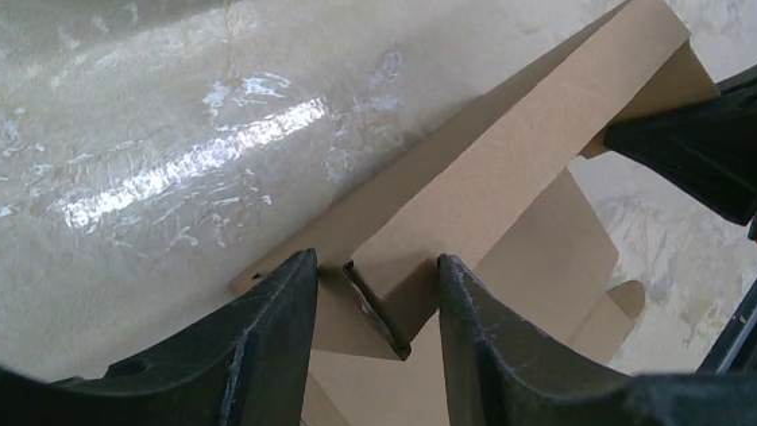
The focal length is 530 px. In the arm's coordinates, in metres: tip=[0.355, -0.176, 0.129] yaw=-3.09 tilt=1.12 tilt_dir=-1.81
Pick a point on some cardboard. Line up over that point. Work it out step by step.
Cardboard: at (452, 196)
Going straight down, the gripper lands at: (376, 263)
Gap right in the image ~ 0.020 m
Gap up in the image ~ 0.020 m
Image right, in the arm's axes = (cos(yaw), sin(yaw)) = (cos(-3.09), sin(-3.09)) = (-0.999, -0.052)
Image up, in the arm's axes = (-sin(yaw), cos(yaw)) = (0.052, -0.999)
Move = gap right * image right + gap up * image up = 0.020 * (-0.999, -0.052) + 0.020 * (0.052, -0.999) = (-0.019, -0.021) m
Target = tip + move = (0.355, -0.176) + (-0.019, -0.021) = (0.336, -0.197) m
Distance to move = sqrt((-0.019)**2 + (-0.021)**2) = 0.028 m
Lined up already (within 0.02 m)? 0.028 >= 0.02, so no
